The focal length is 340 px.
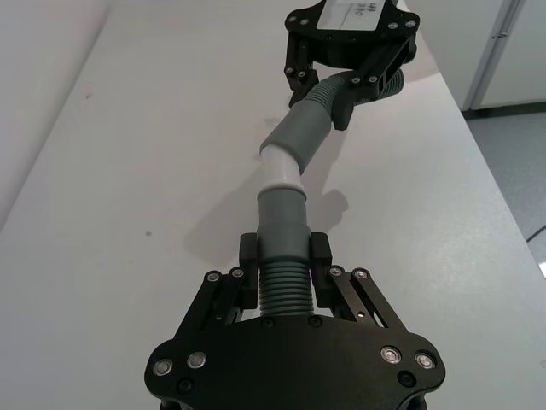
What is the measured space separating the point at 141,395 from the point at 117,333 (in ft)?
0.16

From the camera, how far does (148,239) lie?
0.29 m

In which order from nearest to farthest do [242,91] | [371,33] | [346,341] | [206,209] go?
1. [346,341]
2. [371,33]
3. [206,209]
4. [242,91]

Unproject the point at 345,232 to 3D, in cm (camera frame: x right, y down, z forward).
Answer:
(6.3, 2.3, 29.0)

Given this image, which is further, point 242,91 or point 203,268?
point 242,91

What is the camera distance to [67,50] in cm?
50.7

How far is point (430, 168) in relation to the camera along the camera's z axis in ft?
1.10

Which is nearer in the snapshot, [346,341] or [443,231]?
[346,341]

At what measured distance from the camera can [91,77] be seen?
19.66 inches

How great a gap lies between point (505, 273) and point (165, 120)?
1.278 ft

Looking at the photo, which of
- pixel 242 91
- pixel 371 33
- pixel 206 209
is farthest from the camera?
pixel 242 91

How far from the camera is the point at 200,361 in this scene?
0.10 m

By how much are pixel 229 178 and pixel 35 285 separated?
0.19 meters

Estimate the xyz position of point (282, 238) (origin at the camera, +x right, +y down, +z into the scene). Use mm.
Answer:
(5, 15, 156)

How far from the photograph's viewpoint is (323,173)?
13.27 inches

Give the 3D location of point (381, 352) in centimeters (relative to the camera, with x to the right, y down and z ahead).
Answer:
(3.3, 4.4, 10.1)

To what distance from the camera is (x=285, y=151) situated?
184 millimetres

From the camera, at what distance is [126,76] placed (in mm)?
494

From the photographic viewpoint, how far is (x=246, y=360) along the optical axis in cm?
10.0

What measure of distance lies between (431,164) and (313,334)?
28.5 centimetres

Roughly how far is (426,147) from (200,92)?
294 mm

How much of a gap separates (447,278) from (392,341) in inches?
7.31

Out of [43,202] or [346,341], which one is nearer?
[346,341]
